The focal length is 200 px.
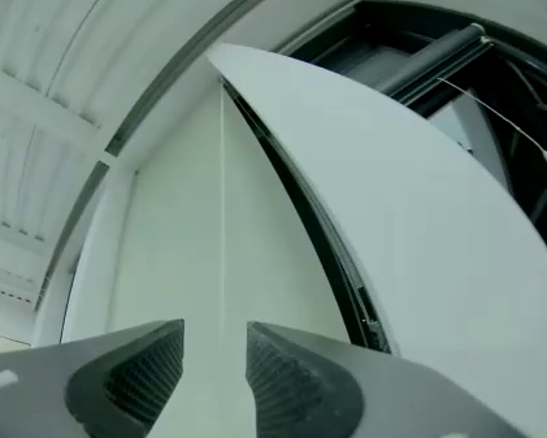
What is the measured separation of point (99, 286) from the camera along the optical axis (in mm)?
520

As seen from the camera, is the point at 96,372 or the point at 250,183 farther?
the point at 250,183

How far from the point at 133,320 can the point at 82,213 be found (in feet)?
4.635

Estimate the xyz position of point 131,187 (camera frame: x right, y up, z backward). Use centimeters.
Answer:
(-79.2, 19.2, -92.3)

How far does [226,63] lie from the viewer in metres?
0.433

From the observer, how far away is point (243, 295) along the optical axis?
33.9 centimetres

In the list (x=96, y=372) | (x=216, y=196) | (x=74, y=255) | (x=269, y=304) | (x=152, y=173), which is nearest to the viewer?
(x=96, y=372)

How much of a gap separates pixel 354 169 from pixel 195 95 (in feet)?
3.373

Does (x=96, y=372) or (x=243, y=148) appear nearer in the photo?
(x=96, y=372)

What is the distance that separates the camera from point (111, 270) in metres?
0.597

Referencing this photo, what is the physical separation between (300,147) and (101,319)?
0.797 metres

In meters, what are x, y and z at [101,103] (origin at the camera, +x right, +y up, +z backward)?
(-1.034, 0.782, -0.847)

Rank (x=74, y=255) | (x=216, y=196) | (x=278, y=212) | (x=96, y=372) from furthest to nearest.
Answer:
(x=74, y=255) > (x=216, y=196) > (x=278, y=212) > (x=96, y=372)

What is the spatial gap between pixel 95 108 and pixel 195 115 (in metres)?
0.780

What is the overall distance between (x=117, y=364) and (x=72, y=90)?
5.209 ft

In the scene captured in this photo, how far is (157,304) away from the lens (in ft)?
1.368

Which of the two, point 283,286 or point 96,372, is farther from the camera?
point 283,286

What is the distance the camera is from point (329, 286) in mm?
294

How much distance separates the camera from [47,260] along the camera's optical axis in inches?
53.37

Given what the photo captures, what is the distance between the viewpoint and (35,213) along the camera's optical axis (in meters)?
1.078

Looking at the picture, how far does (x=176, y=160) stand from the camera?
0.717m

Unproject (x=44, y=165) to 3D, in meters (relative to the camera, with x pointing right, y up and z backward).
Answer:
(-1.775, 0.481, -0.877)

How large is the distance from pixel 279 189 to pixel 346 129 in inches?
10.28
